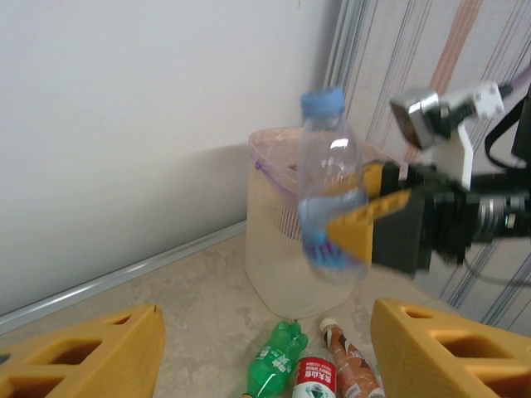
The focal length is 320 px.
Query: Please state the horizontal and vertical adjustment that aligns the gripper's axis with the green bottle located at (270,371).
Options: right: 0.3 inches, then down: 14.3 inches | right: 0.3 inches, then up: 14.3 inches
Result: right: 0.3 inches, then down: 14.3 inches
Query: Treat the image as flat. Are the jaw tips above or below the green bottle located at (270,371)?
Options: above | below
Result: above
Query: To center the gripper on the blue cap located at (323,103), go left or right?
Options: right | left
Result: right
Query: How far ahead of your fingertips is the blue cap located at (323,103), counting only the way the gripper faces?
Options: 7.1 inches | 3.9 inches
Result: 7.1 inches
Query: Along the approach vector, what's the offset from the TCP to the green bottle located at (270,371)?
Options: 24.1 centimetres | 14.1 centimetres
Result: 24.1 centimetres
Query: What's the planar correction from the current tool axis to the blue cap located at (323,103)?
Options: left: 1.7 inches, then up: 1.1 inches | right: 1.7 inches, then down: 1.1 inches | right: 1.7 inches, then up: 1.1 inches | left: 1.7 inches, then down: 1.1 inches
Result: right: 1.7 inches, then up: 1.1 inches
